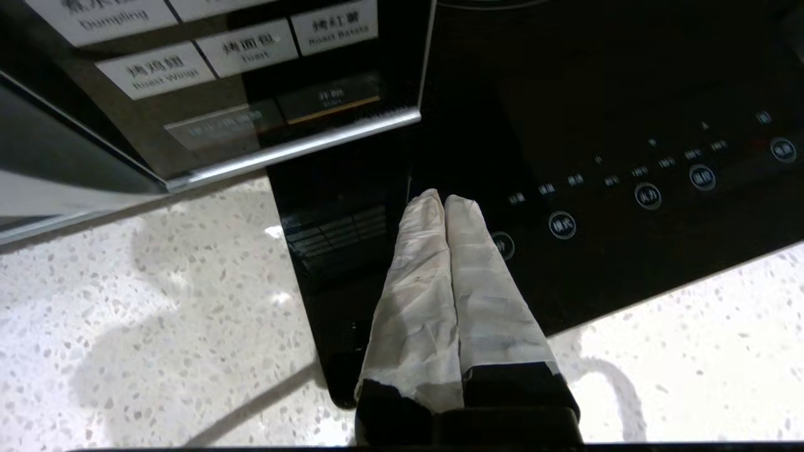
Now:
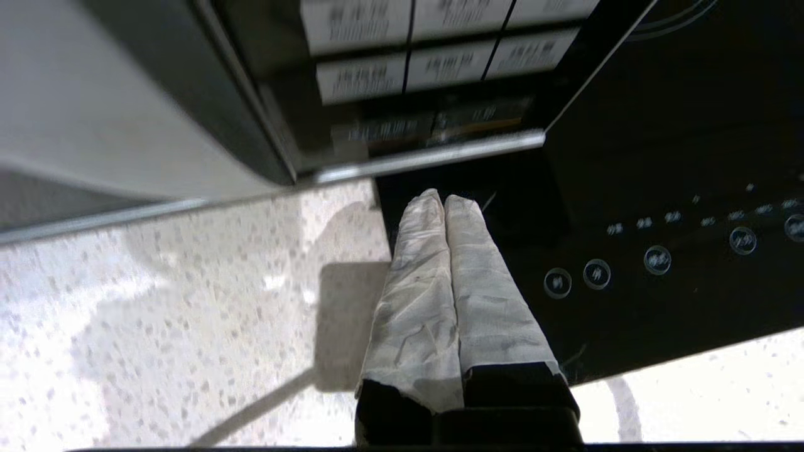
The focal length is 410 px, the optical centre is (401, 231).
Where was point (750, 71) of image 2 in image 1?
[652, 28]
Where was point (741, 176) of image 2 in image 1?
[647, 133]
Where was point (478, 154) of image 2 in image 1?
[354, 139]
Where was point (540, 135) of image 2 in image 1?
[415, 112]
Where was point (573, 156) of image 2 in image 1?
[471, 132]
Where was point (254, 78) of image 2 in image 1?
[29, 80]
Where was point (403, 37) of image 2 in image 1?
[172, 21]
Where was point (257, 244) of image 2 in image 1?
[155, 256]
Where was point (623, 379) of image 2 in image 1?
hidden
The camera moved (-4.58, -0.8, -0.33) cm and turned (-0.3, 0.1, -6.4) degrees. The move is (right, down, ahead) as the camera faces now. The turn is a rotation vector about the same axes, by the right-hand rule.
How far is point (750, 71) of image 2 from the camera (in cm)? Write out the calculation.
Match in image 1: (652, 28)
Lens distortion: small
With the camera's turn undone = (652, 28) rotated by (0.3, -0.1, 6.4) degrees = (673, 55)
Shift in x = 673 - 750 = -77 px
Pixels from centre = 673 - 401 = 272 px
Depth = (focal length * move right - pixels from centre * move ahead) / shift = (410 * (-4.58) - 272 * (-0.33)) / (-77) = (-1877.8 - (-89.76)) / (-77) = -1788.04 / (-77) = 23.2 cm
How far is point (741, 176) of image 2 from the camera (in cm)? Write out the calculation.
Match in image 1: (647, 133)
Lens distortion: small
With the camera's turn undone = (647, 133) rotated by (0.3, -0.1, 6.4) degrees = (656, 159)
Shift in x = 656 - 741 = -85 px
Pixels from centre = 656 - 401 = 255 px
Depth = (focal length * move right - pixels from centre * move ahead) / shift = (410 * (-4.58) - 255 * (-0.33)) / (-85) = (-1877.8 - (-84.15)) / (-85) = -1793.65 / (-85) = 21.1 cm
